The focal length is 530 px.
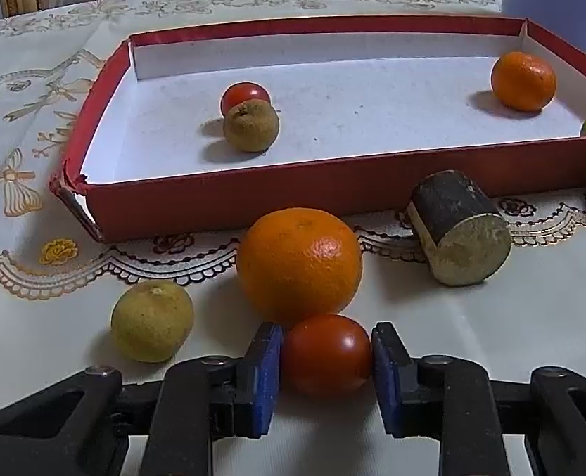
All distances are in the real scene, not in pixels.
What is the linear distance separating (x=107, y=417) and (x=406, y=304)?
13.1cm

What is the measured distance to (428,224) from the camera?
19.3cm

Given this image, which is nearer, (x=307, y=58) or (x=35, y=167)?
(x=35, y=167)

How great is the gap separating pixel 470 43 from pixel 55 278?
1.130 feet

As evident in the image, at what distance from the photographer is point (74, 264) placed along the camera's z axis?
0.696 ft

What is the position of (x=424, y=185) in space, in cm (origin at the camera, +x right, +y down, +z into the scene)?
(5.2, -2.1, 20.4)

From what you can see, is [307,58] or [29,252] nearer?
[29,252]

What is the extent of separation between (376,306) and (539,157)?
109mm

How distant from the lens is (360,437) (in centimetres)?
14.9

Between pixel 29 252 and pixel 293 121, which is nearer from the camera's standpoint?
pixel 29 252

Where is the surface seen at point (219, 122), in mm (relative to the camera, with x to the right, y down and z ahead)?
(-44, -68, 306)

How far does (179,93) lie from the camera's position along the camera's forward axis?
0.339m

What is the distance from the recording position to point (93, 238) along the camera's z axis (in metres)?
0.218

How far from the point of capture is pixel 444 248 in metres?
0.187

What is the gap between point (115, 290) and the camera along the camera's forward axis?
0.659 feet

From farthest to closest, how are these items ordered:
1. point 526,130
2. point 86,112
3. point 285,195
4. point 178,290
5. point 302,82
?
point 302,82 > point 526,130 > point 86,112 > point 285,195 > point 178,290

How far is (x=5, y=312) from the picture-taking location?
0.617 feet

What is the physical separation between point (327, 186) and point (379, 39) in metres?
0.209

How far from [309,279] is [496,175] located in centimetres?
11.4

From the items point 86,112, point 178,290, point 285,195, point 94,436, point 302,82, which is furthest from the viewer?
point 302,82

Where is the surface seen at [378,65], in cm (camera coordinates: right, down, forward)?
(6.2, -12.6, 36.9)

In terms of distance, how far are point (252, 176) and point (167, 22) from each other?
0.363 m

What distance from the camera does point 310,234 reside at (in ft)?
0.568
